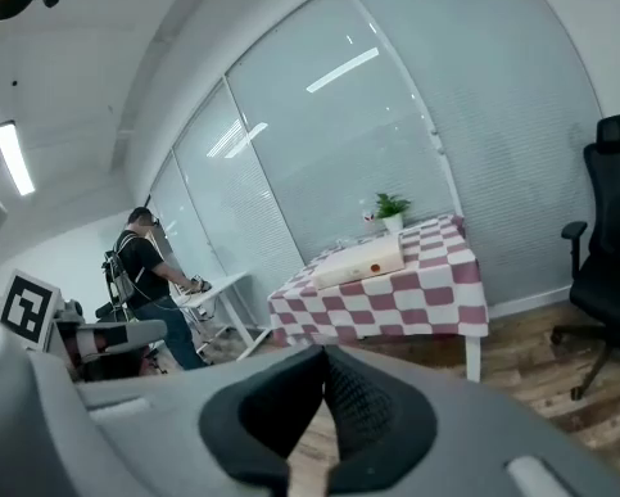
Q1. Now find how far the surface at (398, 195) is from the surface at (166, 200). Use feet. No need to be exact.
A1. 9 ft.

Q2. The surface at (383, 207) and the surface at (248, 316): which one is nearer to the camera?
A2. The surface at (383, 207).

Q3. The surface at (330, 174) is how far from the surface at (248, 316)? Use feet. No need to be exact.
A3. 6 ft.

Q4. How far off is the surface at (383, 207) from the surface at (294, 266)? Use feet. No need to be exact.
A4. 3 ft.

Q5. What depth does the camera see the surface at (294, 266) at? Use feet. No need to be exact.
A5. 5 ft.

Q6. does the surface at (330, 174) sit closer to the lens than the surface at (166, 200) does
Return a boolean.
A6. True

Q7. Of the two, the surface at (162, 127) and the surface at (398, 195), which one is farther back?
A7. The surface at (162, 127).

